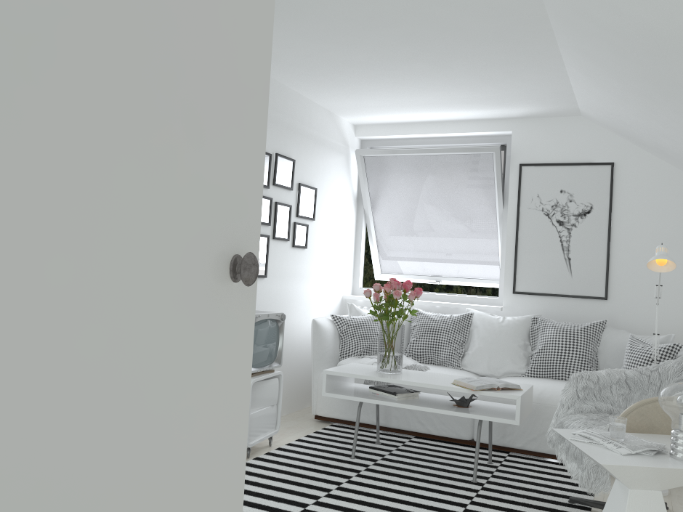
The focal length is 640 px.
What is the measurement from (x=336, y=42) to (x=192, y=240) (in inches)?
132

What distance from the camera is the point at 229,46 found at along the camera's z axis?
2.45 ft

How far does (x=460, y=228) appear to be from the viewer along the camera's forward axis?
18.9 feet

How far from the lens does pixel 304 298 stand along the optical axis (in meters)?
5.20

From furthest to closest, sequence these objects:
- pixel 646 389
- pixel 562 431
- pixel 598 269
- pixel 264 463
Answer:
1. pixel 598 269
2. pixel 264 463
3. pixel 646 389
4. pixel 562 431

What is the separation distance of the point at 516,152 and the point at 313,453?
2.96 metres

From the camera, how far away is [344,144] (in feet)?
18.9

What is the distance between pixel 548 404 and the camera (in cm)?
411

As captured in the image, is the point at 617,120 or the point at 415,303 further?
the point at 415,303

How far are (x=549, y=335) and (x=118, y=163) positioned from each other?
14.6 feet

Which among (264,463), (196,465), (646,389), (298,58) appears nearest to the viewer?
(196,465)

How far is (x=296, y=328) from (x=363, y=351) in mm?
558

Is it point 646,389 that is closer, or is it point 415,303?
point 646,389

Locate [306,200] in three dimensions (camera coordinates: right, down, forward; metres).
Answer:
(-0.28, -0.44, 5.12)

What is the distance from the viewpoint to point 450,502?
3.25m

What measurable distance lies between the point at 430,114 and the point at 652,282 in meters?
2.18

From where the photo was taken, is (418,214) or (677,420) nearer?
(677,420)

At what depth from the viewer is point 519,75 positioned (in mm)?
4210

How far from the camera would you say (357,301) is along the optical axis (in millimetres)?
5871

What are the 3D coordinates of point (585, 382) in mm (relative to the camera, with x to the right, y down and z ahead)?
(1279, 663, 3373)

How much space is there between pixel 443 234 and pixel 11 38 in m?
5.48

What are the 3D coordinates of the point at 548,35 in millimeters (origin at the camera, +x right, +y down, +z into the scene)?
(1131, -1205, 3507)

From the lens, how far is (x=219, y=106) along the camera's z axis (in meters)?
0.73
